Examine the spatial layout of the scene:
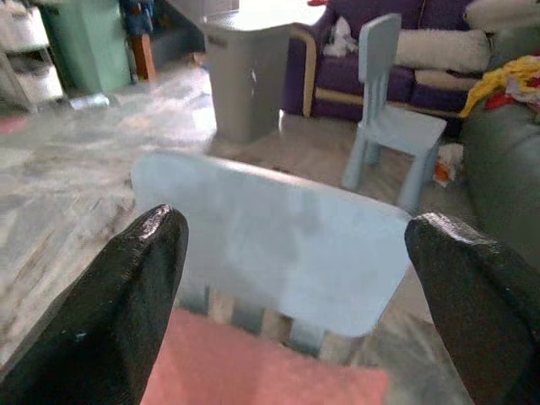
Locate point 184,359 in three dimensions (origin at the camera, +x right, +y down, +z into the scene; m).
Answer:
(-0.105, 0.199, 0.419)

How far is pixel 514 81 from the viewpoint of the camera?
1.223 m

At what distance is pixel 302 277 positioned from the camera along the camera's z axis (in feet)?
1.434

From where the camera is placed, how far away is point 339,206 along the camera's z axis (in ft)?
1.265

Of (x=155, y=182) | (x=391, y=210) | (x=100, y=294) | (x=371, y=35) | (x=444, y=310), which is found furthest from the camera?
(x=371, y=35)

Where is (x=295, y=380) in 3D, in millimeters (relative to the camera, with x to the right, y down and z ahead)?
(30, 217, 408)

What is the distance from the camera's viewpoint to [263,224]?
427 millimetres

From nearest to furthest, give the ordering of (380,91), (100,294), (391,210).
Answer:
(100,294), (391,210), (380,91)

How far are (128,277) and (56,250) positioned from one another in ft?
4.369

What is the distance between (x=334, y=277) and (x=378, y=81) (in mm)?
1109

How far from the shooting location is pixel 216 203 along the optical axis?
439 mm

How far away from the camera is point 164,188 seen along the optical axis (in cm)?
45.6

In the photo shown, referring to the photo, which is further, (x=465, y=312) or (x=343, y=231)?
(x=343, y=231)

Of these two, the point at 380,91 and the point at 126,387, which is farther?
the point at 380,91

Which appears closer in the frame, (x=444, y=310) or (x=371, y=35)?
(x=444, y=310)

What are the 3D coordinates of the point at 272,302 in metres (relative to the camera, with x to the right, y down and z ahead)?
(0.003, 0.144, 0.471)

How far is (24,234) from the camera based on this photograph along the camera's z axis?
1239mm

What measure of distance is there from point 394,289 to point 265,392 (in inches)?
7.45

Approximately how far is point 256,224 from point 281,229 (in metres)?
0.032

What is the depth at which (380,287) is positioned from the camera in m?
0.401

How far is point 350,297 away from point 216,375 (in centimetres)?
18.5

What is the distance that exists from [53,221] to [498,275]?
1504mm

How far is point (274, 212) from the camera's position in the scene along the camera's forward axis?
1.362ft
